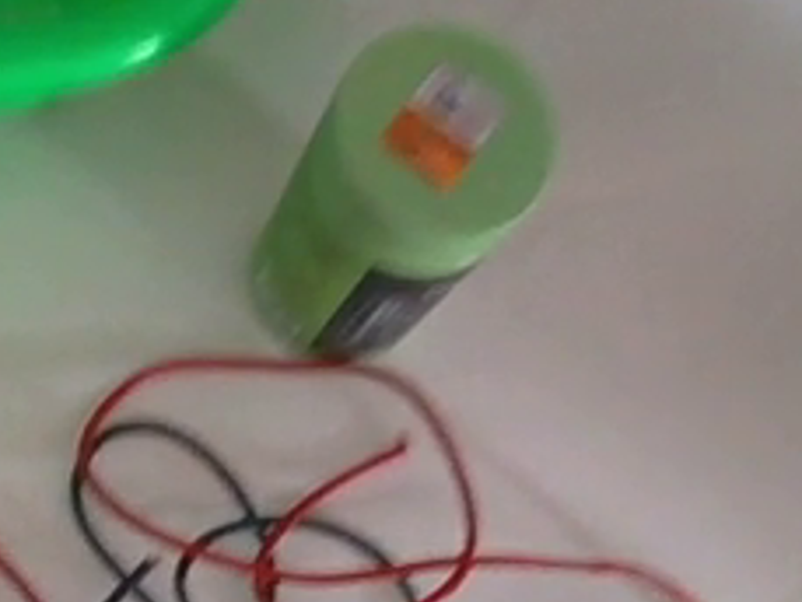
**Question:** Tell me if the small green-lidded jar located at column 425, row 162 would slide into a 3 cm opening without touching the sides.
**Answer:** No.

